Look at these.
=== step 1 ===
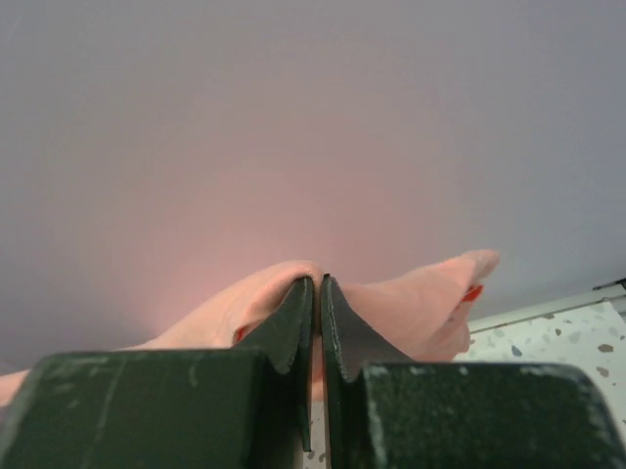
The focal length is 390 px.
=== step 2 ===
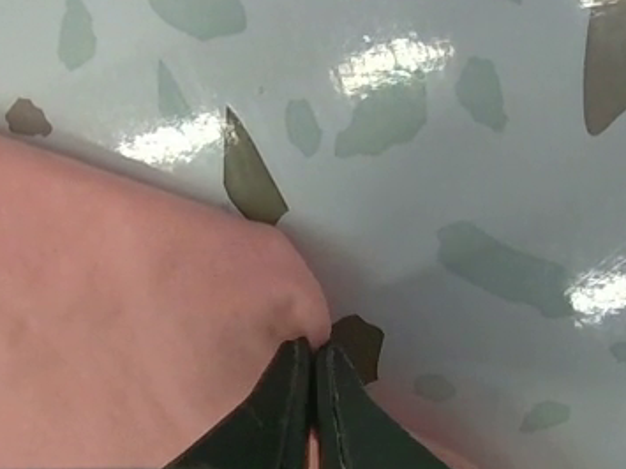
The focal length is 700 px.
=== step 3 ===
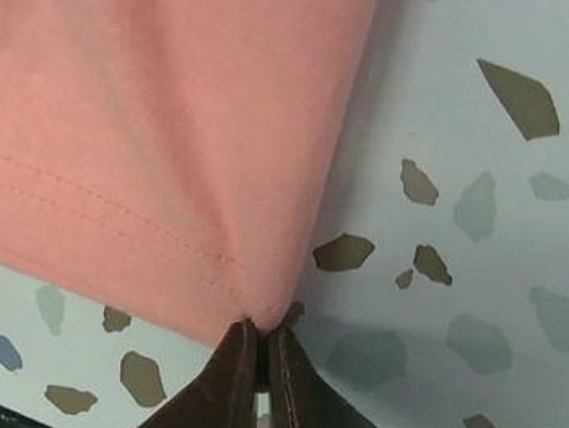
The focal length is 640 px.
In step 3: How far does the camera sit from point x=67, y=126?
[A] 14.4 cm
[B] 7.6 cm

[A]

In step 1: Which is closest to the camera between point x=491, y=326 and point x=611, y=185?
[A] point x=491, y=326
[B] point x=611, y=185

[B]

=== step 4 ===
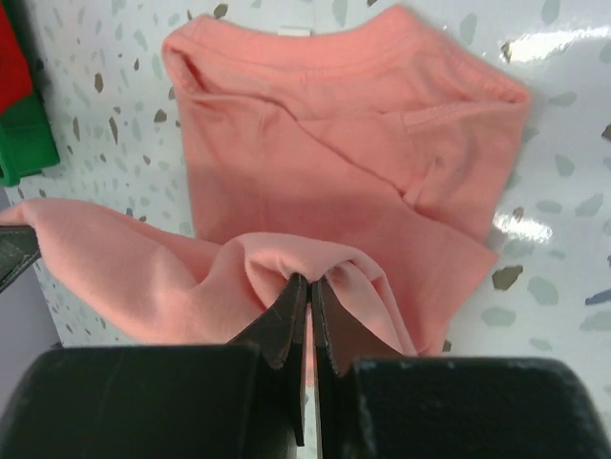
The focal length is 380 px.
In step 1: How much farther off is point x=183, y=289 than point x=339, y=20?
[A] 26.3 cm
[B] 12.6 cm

[A]

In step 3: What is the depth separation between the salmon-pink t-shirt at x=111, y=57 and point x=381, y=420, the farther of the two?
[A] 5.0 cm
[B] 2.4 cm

[B]

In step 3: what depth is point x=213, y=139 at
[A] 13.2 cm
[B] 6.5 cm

[A]

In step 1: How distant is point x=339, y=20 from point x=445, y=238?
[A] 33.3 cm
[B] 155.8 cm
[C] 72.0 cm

[A]

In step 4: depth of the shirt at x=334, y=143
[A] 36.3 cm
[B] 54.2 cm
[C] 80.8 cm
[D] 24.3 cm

[D]

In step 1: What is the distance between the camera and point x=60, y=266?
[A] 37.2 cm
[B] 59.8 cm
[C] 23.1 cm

[B]

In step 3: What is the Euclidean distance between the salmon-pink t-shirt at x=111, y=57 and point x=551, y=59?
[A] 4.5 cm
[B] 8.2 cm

[B]

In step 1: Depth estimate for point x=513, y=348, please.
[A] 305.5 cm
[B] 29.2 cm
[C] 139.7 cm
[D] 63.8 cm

[D]

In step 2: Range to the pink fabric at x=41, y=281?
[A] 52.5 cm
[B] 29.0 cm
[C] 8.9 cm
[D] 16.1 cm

[D]

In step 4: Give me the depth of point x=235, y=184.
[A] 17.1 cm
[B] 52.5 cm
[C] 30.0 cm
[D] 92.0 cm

[C]

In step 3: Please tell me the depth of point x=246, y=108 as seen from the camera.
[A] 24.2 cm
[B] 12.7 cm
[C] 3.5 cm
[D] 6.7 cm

[B]

